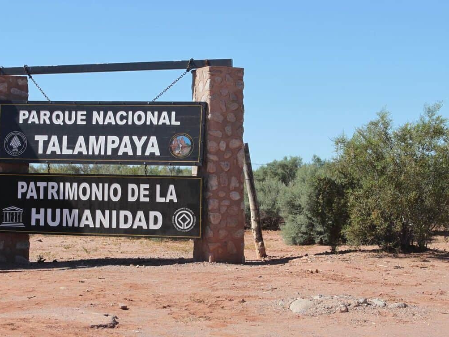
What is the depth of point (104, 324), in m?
7.336
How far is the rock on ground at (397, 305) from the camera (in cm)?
827.3
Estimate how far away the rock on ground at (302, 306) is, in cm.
821.1
